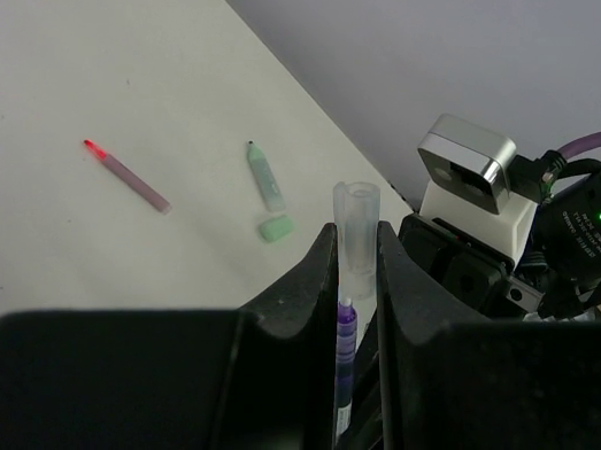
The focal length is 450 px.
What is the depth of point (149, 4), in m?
0.61
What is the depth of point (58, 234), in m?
0.38
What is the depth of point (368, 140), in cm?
84.4
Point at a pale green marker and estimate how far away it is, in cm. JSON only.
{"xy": [270, 192], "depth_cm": 57.0}
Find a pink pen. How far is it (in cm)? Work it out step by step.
Position in the image: (109, 162)
Edges: (84, 140), (168, 210)
Apparent size = sqrt((168 - 84)**2 + (210 - 140)**2) = 109 px
Real size ~ 10.4 cm
Depth = focal length * real size / apparent size = 450 * 10.4 / 109 = 42.9 cm
